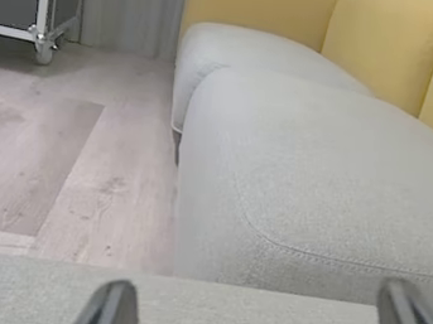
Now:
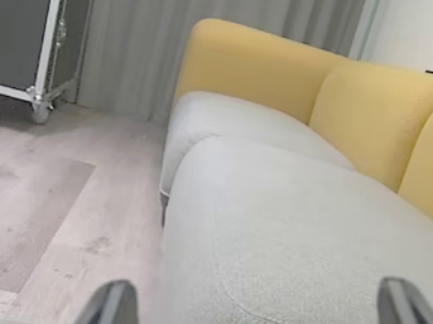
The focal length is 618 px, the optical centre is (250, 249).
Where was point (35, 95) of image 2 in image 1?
[38, 34]
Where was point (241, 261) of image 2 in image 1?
[264, 190]
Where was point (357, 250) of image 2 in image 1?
[384, 175]
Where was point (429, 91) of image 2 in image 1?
out of view
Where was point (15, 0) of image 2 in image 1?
out of view
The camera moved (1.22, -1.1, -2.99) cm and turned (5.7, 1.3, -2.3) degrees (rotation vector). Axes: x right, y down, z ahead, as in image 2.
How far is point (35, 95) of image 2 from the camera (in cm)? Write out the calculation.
In image 1: (38, 34)
Lens distortion: small
Without the rotation = (38, 34) rotated by (-5.7, -1.3, 2.3) degrees = (36, 91)
Shift in y = 91 - 95 = -4 px, too small to triangulate
Estimated depth ≈ 245.1 cm
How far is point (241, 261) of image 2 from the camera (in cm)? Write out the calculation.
In image 1: (264, 190)
Lens distortion: small
Without the rotation = (264, 190) rotated by (-5.7, -1.3, 2.3) degrees = (251, 252)
Shift in x = 251 - 241 = 10 px
Pixels from centre = 251 - 250 = 1 px
Depth = (focal length * move right - pixels from centre * move ahead) / shift = (618 * 1.22 - 1 * (-2.99)) / 10 = (753.96 - (-2.99)) / 10 = 756.95 / 10 = 75.7 cm
